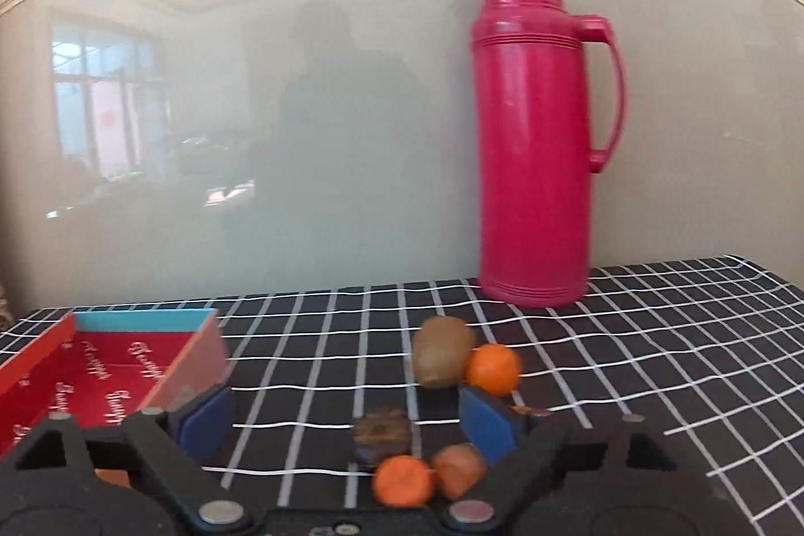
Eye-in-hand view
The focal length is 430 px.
1. Determine whether the brown fruit near (444, 341) is wider than 2 centimeters. Reply YES or NO.
YES
2. Give the 3D distance separating the black checked cloth near (704, 349) and the orange near (492, 367).
22.7 centimeters
3. What depth does the camera see the dark wrinkled fruit near (381, 436) at?
23.3 centimeters
